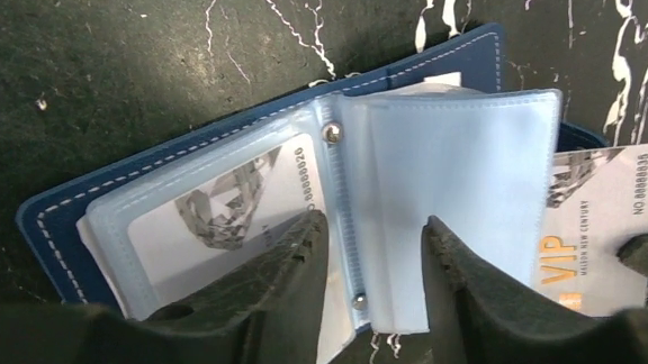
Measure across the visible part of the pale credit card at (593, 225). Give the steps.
Actual size ≈ 3.3 cm
Edge pixels: (544, 218), (646, 233)
Apparent size = √((646 - 544)² + (233 - 218)²) = 103 px
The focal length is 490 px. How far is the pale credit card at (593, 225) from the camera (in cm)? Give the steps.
Depth = focal length · actual size / apparent size = 490 · 3.3 / 103 = 15.7 cm
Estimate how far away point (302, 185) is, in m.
0.138
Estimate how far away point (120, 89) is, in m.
0.110
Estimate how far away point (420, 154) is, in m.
0.146
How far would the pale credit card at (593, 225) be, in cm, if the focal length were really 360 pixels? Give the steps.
Depth = focal length · actual size / apparent size = 360 · 3.3 / 103 = 11.5 cm
